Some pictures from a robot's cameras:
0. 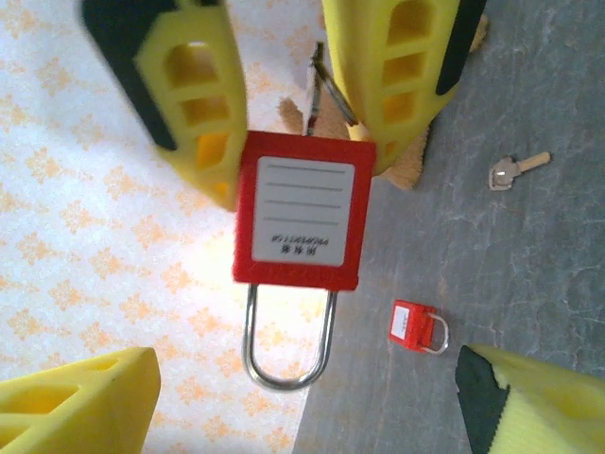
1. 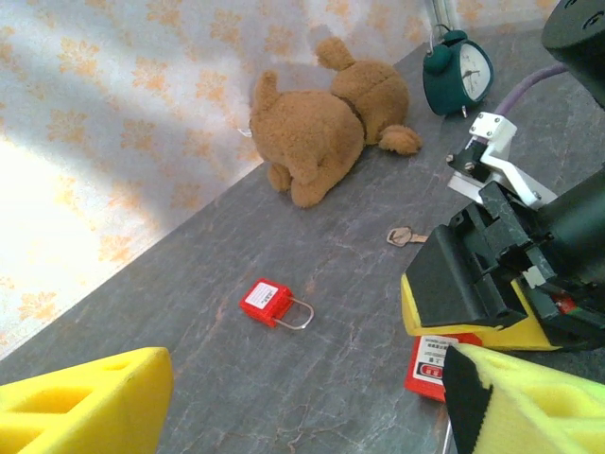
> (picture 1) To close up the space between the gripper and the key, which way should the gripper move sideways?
Right.
